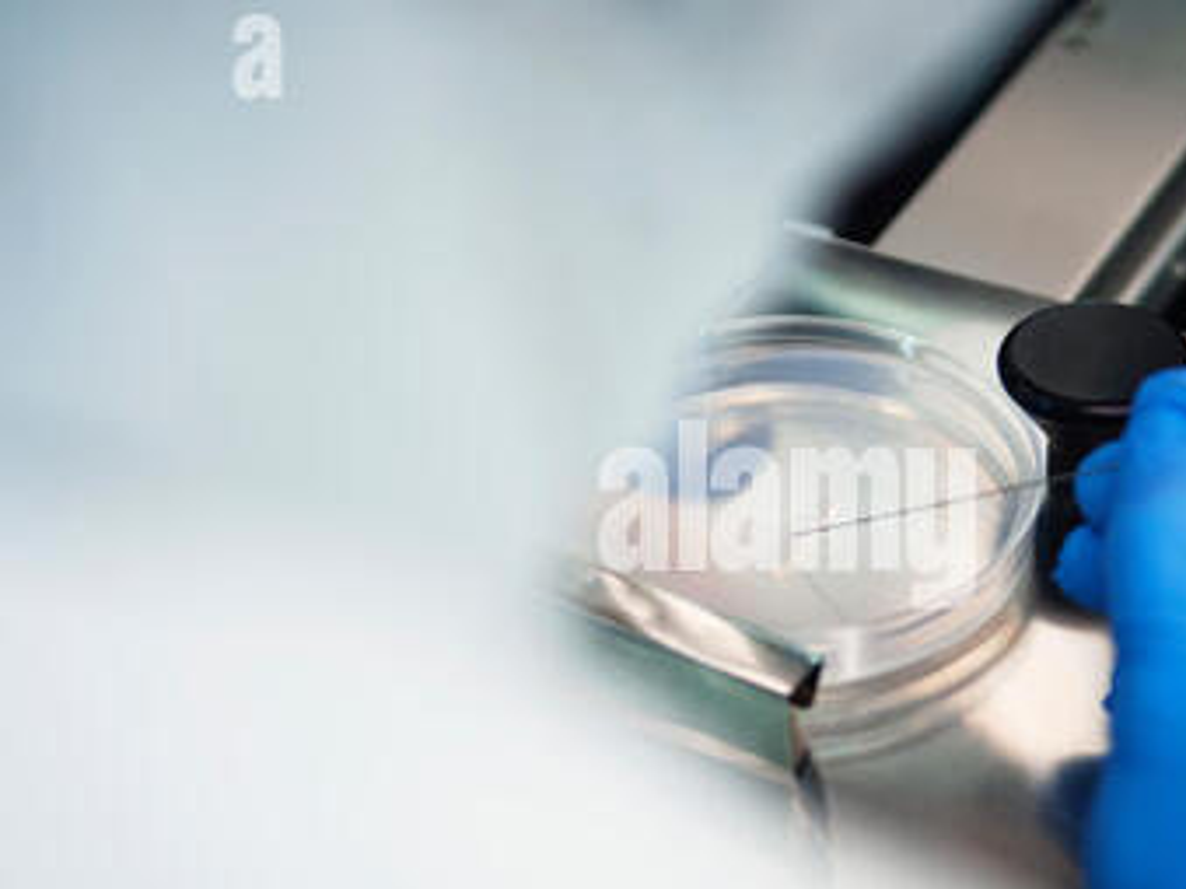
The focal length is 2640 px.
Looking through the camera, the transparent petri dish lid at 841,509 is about 52 centimeters away.
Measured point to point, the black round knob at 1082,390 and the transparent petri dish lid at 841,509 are 6 centimeters apart.
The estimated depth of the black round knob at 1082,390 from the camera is 50 centimeters.
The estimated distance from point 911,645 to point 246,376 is 17 centimeters.
